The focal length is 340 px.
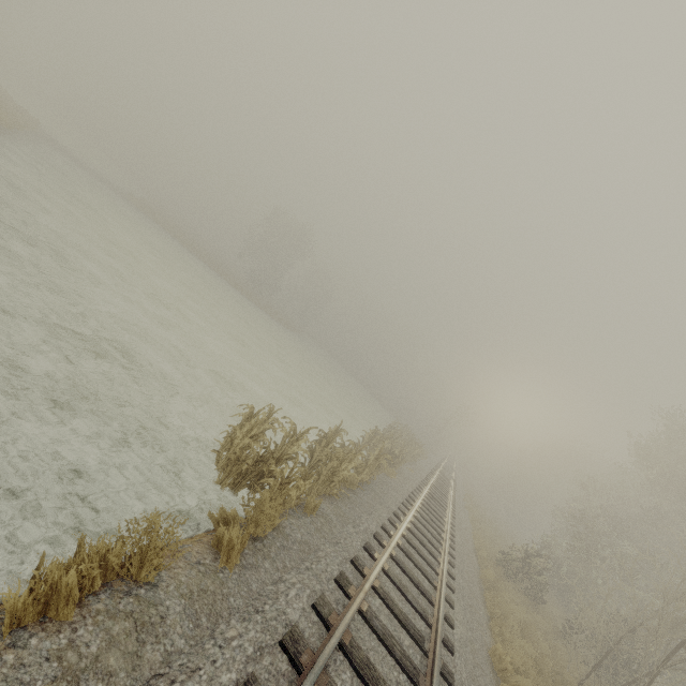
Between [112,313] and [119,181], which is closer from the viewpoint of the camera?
[112,313]

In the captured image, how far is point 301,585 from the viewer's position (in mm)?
5184

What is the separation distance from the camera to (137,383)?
27.2ft

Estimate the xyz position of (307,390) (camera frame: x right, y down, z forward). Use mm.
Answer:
(-2418, 3211, 23094)

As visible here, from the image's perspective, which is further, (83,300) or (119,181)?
(119,181)

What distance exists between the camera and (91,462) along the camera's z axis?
543 centimetres

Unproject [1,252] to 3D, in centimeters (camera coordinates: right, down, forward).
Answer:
(-850, -225, 854)

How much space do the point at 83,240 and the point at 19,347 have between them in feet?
32.5

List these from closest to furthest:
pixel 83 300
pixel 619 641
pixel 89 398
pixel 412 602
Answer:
pixel 89 398, pixel 412 602, pixel 83 300, pixel 619 641

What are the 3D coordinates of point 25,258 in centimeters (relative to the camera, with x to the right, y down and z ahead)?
(-848, -225, 916)

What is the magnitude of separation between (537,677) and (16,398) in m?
14.6

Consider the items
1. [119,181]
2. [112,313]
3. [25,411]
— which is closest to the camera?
[25,411]

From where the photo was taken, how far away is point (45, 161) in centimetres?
2077

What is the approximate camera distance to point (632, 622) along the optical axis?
36.6 feet

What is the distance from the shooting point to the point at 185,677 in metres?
3.09

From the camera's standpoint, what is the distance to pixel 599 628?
11.3 metres

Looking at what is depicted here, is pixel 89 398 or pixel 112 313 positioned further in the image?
pixel 112 313

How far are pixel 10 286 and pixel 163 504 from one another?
6.19 m
